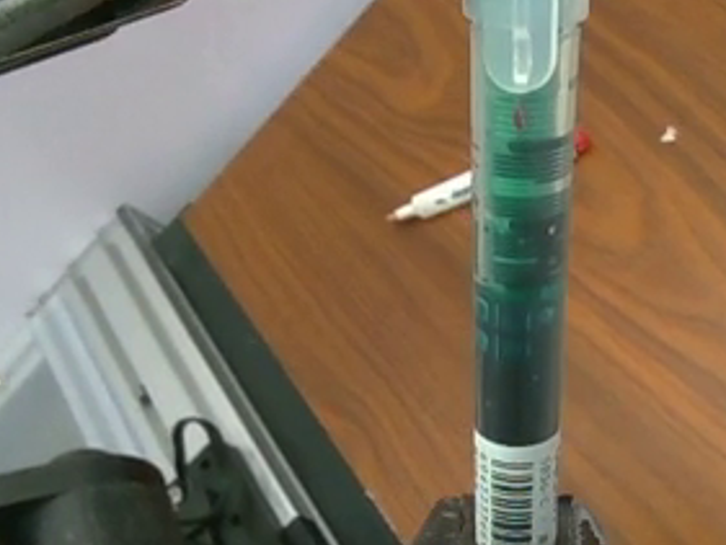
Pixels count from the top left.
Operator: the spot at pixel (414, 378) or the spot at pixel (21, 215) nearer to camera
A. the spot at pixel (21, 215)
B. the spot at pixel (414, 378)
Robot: B
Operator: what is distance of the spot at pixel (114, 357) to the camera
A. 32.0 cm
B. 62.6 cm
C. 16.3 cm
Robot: B
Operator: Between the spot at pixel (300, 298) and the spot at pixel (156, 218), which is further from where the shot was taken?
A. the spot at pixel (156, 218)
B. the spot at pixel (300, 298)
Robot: A
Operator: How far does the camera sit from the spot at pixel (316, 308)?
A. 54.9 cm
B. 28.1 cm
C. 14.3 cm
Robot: A
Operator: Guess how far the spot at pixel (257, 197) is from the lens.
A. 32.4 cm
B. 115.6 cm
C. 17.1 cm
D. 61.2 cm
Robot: D
